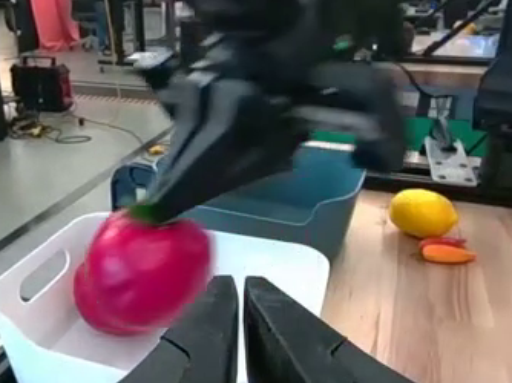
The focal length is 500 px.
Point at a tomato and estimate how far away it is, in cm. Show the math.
Location: (144, 271)
Edges: (133, 333), (151, 225)
Size in the image = √((151 − 133)² + (333 − 225)²) = 109 px
Actual size ≈ 5.6 cm
Distance = focal length × actual size ÷ size in the image = 500 × 5.6 ÷ 109 = 25.7 cm
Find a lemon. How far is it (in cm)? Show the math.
Location: (420, 209)
Edges: (423, 190), (423, 236)
Size in the image = 236 − 190 = 46 px
Actual size ≈ 4.8 cm
Distance = focal length × actual size ÷ size in the image = 500 × 4.8 ÷ 46 = 52.2 cm
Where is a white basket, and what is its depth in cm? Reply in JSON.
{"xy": [69, 362], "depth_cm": 28.3}
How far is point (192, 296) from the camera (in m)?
0.250
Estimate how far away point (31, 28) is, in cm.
478.3
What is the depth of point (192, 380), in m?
0.062
